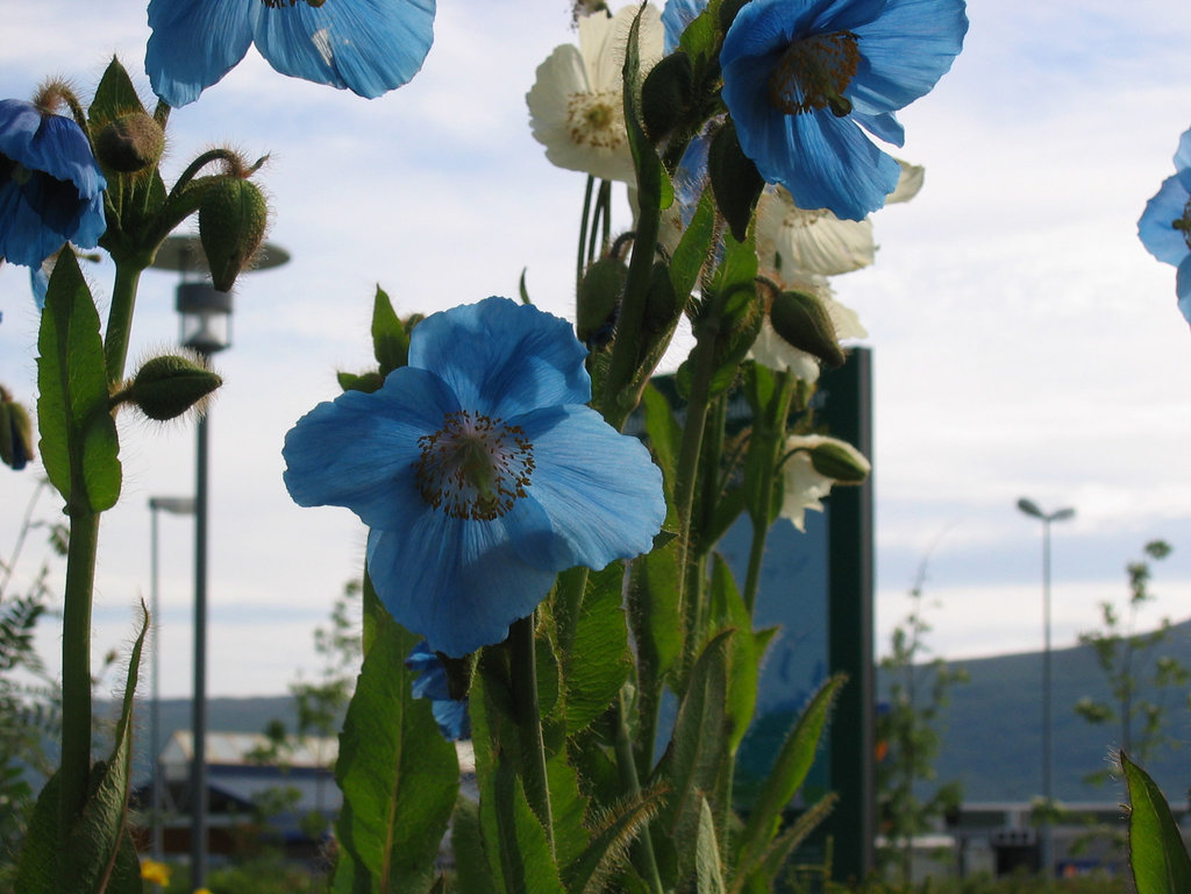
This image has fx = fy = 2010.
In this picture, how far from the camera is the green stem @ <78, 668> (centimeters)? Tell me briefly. Measured from the camera, the green stem @ <78, 668> is 53.2 centimeters away.
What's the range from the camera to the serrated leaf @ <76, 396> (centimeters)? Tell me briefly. Seen from the camera, the serrated leaf @ <76, 396> lies at a depth of 54.6 centimeters.
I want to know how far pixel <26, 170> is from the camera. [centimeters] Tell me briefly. Looking through the camera, pixel <26, 170> is about 54.5 centimeters away.
